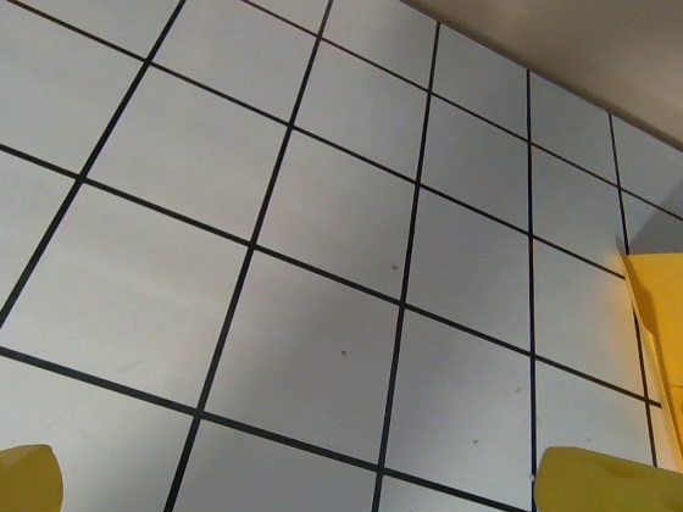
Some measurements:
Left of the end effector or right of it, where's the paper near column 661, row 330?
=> Right, I think.
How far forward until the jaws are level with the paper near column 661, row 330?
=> About 9.7 inches, forward only.
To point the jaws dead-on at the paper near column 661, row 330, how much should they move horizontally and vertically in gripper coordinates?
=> It's 11.0 inches to the right and 4.5 inches down in the gripper's frame.
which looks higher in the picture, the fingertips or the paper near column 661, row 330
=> The paper near column 661, row 330 is higher in the picture.
